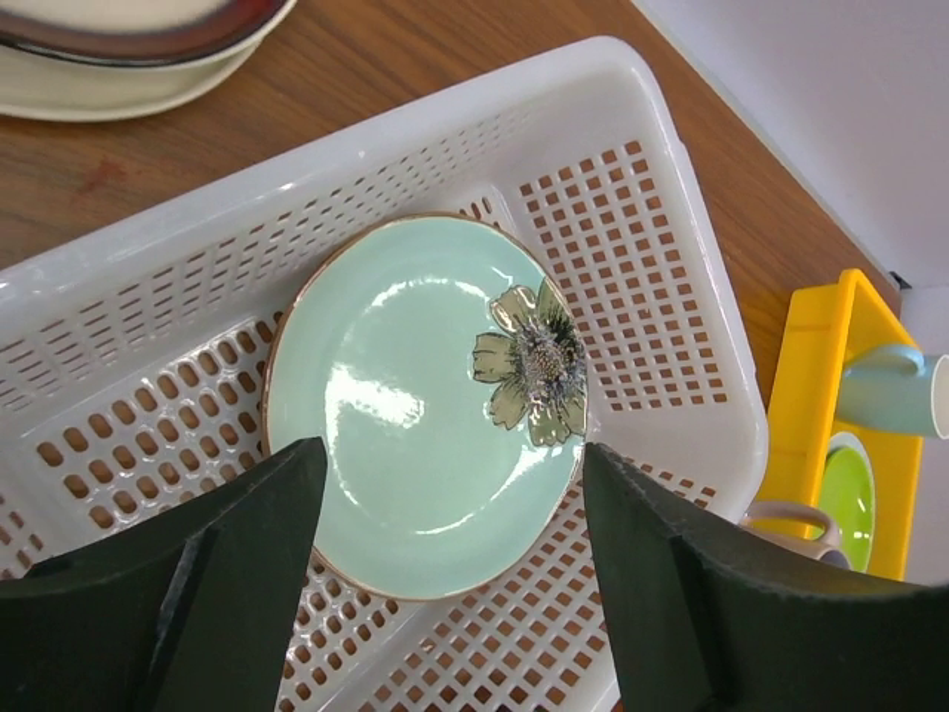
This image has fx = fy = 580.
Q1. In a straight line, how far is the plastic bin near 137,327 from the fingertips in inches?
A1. 5.1

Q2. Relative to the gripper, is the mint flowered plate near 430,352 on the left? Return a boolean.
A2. true

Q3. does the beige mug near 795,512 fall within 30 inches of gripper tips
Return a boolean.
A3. true

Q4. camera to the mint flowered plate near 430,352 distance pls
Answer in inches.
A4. 12.4

